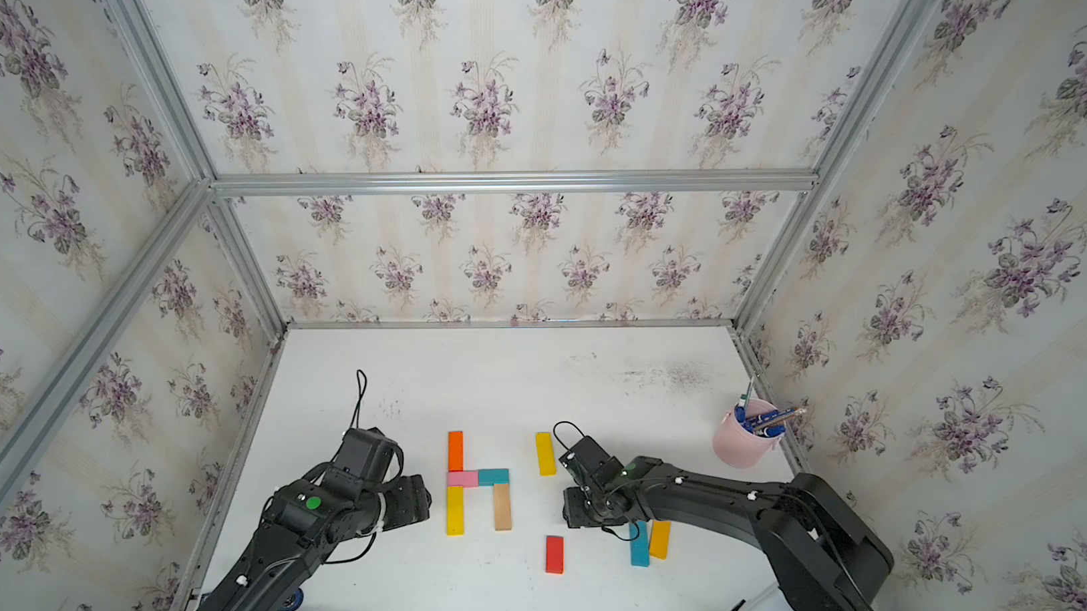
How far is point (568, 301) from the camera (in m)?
1.231
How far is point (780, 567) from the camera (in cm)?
47.1
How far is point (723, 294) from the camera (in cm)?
122.6
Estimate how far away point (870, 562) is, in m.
0.468
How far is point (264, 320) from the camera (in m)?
1.206
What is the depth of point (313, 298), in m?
1.205
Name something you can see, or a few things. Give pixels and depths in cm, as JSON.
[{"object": "yellow block left group", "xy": [455, 495], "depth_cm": 93.3}, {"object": "natural wood block", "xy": [503, 498], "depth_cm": 92.5}, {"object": "pink block", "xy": [454, 477], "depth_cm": 96.8}, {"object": "red block", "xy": [554, 545], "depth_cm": 86.9}]
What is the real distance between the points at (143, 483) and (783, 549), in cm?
92.0
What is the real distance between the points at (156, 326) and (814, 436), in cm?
129.9
